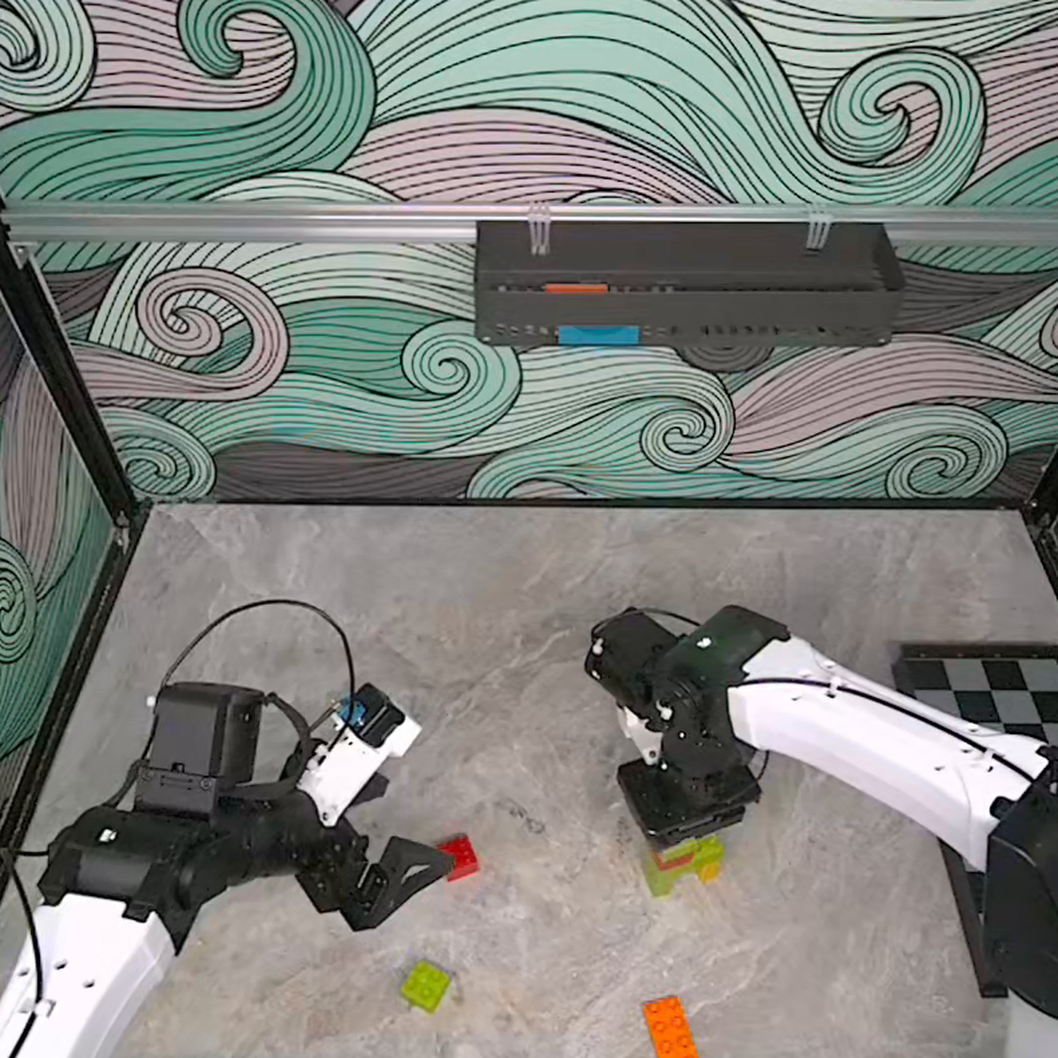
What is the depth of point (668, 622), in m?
0.72
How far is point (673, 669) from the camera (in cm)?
64.0
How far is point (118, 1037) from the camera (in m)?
0.49
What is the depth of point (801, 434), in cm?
120.1
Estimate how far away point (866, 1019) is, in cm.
83.8
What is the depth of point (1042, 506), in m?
1.26
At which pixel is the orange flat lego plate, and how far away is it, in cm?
(668, 1023), 82.9 cm
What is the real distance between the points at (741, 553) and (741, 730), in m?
0.60
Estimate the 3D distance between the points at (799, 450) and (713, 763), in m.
0.62
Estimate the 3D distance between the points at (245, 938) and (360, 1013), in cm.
12.8
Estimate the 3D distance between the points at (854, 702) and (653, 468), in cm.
71.1
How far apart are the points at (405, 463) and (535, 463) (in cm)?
16.4
